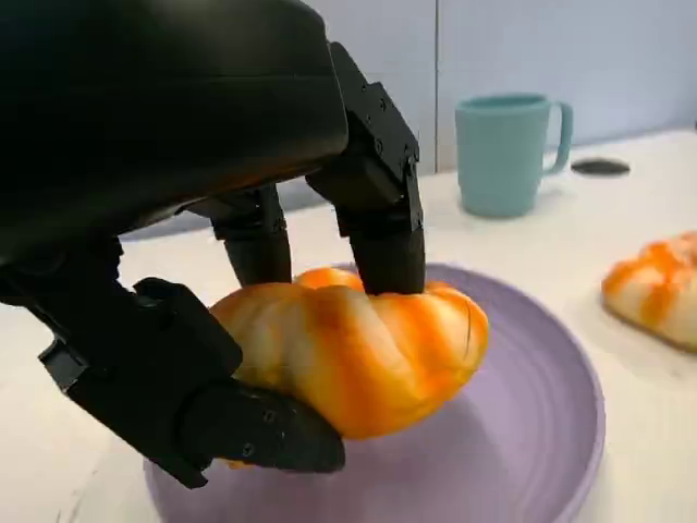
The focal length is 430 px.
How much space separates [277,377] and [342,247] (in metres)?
0.247

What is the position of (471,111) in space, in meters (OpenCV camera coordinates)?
(0.092, -0.120, 0.337)

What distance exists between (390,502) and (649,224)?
1.002 ft

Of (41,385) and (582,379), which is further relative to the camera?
(41,385)

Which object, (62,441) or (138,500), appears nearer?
(138,500)

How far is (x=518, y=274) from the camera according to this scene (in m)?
0.301

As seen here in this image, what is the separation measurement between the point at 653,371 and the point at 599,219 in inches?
6.94

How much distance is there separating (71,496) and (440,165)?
17.23 inches

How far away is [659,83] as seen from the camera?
50.6cm

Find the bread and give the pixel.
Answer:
(359, 349)

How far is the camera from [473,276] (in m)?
0.249

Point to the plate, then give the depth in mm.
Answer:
(523,437), 181 mm

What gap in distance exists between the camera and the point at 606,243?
32.1cm

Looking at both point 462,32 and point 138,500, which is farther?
point 462,32

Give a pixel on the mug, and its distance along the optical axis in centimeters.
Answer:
[506,153], 34.1 centimeters

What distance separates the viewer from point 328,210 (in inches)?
16.85

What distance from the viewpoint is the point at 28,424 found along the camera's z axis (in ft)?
0.753

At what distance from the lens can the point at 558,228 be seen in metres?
0.350

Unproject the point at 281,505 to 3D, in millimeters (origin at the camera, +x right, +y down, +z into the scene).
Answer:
(-29, 98, 171)

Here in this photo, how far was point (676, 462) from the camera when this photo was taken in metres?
0.173
